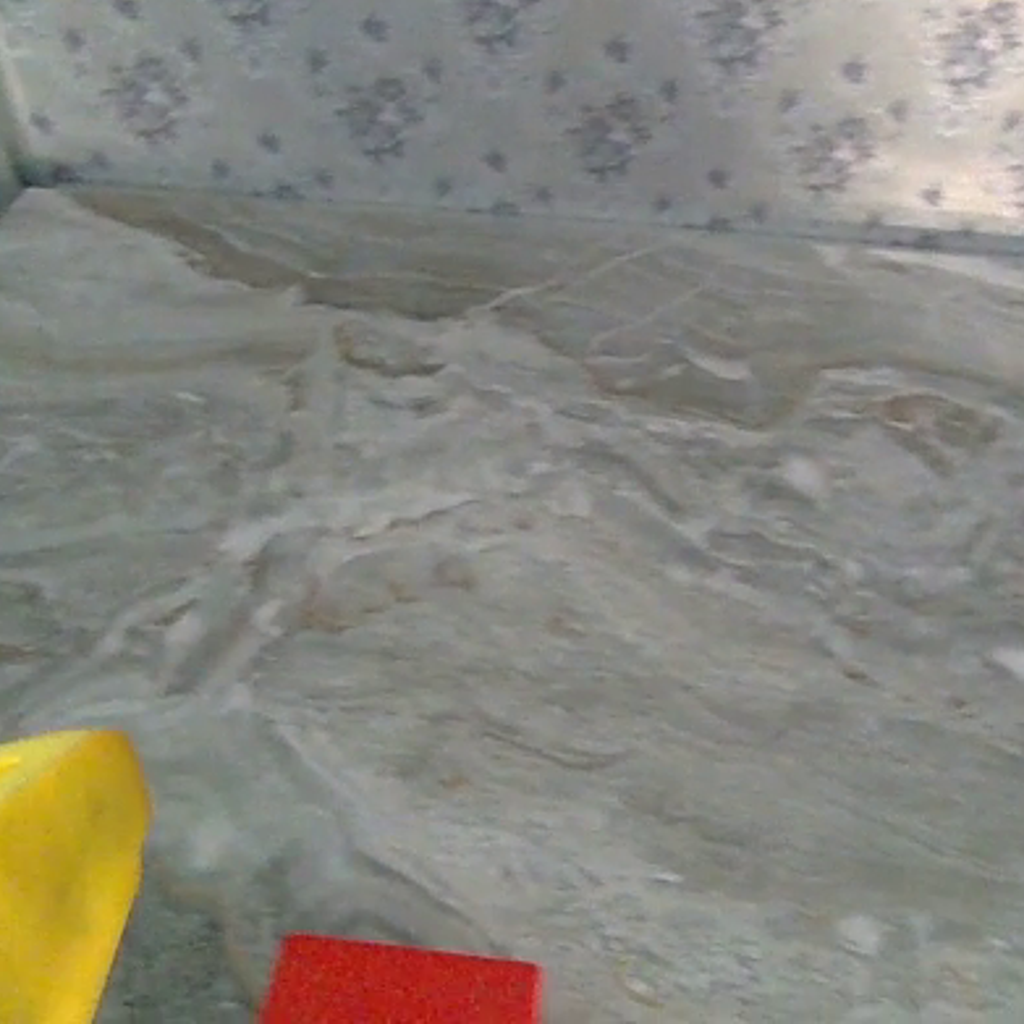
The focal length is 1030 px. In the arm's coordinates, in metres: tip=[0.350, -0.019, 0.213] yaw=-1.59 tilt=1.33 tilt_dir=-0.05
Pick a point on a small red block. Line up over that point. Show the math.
Small red block: pixel (399, 986)
Spot straight below the gripper: below the picture
Gap right in the picture ≈ -0.039 m
Gap up in the picture ≈ 0.043 m
Picture right, in the arm's axes = (cos(yaw), sin(yaw)) = (cos(-1.59), sin(-1.59)) = (-0.019, -1.000)
Picture up, in the arm's axes = (-sin(yaw), cos(yaw)) = (1.000, -0.019)
Move = gap right * picture right + gap up * picture up = -0.039 * (-0.019, -1.000) + 0.043 * (1.000, -0.019) = (0.044, 0.038) m
New position = tip + move = (0.350, -0.019) + (0.044, 0.038) = (0.394, 0.019) m
Length of the move = sqrt(0.044^2 + 0.038^2) = 0.058 m
Lined up before the move (within 0.02 m)? 0.058 >= 0.02, so no
